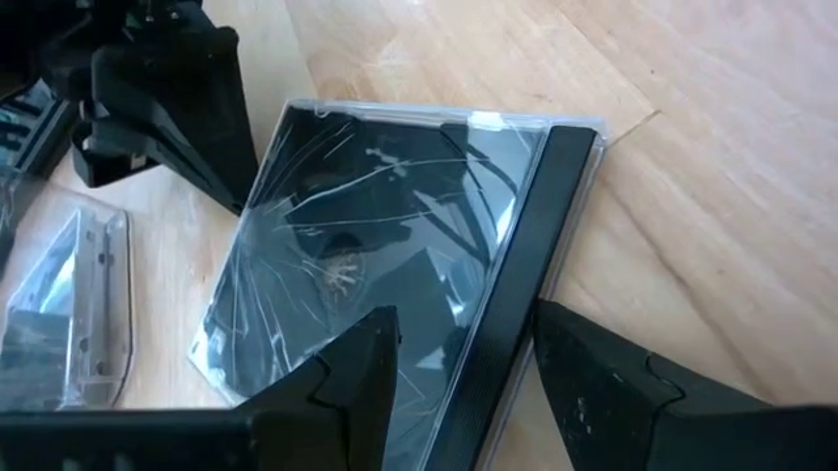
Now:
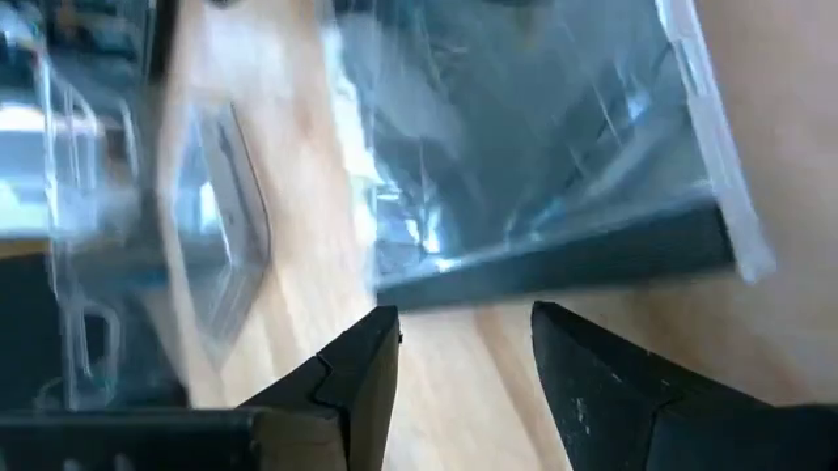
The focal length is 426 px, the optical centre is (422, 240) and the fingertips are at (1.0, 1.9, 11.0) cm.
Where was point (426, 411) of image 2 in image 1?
out of view
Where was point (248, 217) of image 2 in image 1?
[107, 344]
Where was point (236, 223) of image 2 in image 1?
[89, 348]
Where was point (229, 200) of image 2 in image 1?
[90, 322]
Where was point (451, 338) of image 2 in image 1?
out of view
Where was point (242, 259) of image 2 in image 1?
[81, 394]
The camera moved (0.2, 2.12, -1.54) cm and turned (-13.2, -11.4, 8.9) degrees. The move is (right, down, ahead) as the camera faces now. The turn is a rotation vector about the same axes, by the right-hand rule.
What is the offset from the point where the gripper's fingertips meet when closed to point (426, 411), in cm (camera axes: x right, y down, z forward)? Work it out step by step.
Same point in image 1: out of view, so can't triangulate
Depth by eye ≈ 15.6 cm
Right of the camera = (x - centre x) × depth / focal length = (426 - 422) × 15.6 / 426 = 0.1 cm
Down from the camera = (y - centre y) × depth / focal length = (411 - 240) × 15.6 / 426 = 6.3 cm
From the fingertips = (right, down, depth) - fingertips = (0.1, 6.3, 15.6) - (1.0, 1.9, 11.0) = (-0.9, 4.4, 4.6) cm
Would the fingertips close on that exact spot? no
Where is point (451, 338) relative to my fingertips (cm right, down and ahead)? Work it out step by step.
Same point in image 1: out of view, so can't triangulate
Depth by eye ≈ 14.4 cm
Right of the camera = (x - centre x) × depth / focal length = (451 - 422) × 14.4 / 426 = 1.0 cm
Down from the camera = (y - centre y) × depth / focal length = (338 - 240) × 14.4 / 426 = 3.3 cm
From the fingertips = (right, down, depth) - fingertips = (1.0, 3.3, 14.4) - (1.0, 1.9, 11.0) = (0.0, 1.4, 3.4) cm
Would the fingertips close on that exact spot? no
